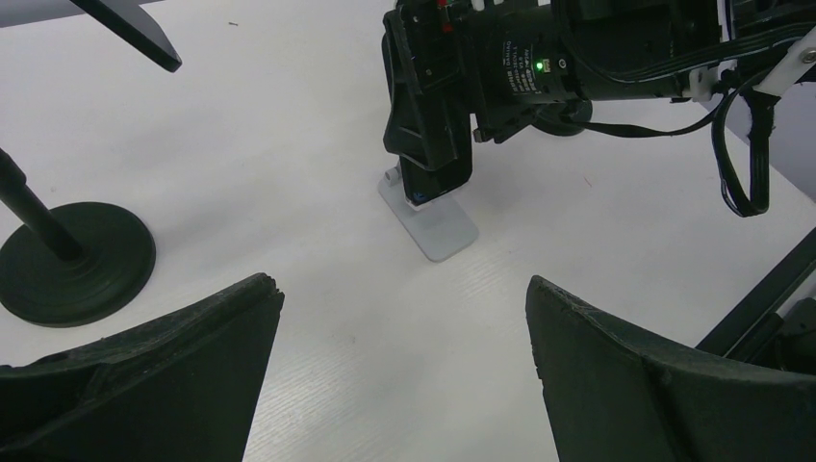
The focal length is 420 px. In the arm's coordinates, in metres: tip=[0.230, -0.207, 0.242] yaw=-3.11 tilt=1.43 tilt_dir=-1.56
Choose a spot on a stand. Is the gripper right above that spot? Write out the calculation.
Stand: at (77, 257)
Spot straight below the gripper: (357, 396)
Offset right in the image ≈ -0.239 m
Offset up in the image ≈ 0.093 m
Image right, in the arm's axes = (cos(yaw), sin(yaw)) = (cos(-3.11), sin(-3.11)) = (-1.000, -0.032)
Image up, in the arm's axes = (-sin(yaw), cos(yaw)) = (0.032, -1.000)
Move = offset right * image right + offset up * image up = -0.239 * (-1.000, -0.032) + 0.093 * (0.032, -1.000) = (0.242, -0.085) m
New position = tip + move = (0.230, -0.207) + (0.242, -0.085) = (0.472, -0.292) m
Distance to move = sqrt(0.242^2 + (-0.085)^2) = 0.256 m
Lined up (within 0.02 m)? 0.256 >= 0.02, so no
